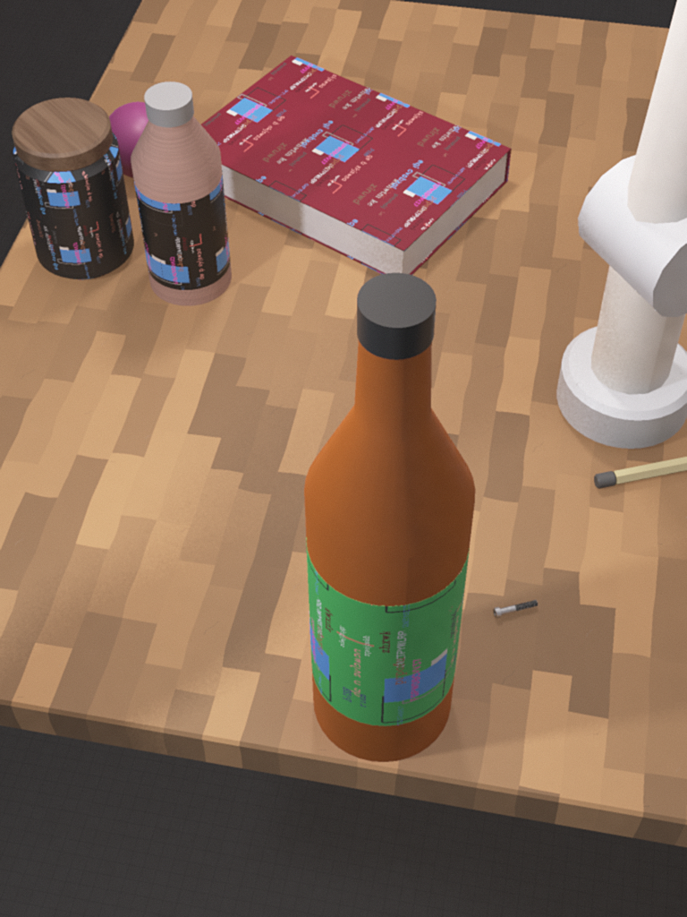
the bottle @ column 387, row 540_width = 0.073 meters
the bottle @ column 387, row 540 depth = 0.560 meters
the bolt distance from viewpoint = 0.763 meters
distance from the book @ column 353, row 166 to the bottle @ column 387, row 540 = 0.489 meters
